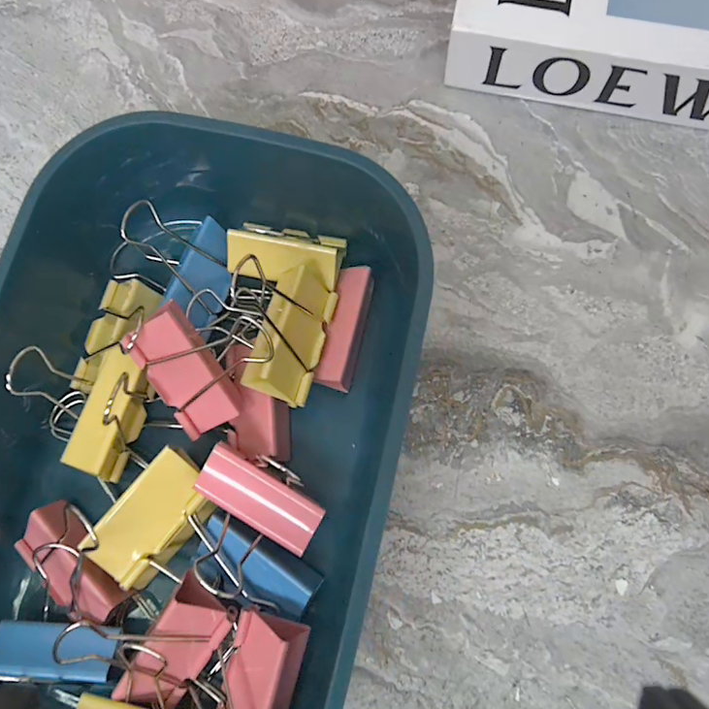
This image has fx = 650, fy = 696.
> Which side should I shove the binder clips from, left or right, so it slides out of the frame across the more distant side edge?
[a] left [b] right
[a] left
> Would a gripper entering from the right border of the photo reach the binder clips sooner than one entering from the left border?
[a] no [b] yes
[a] no
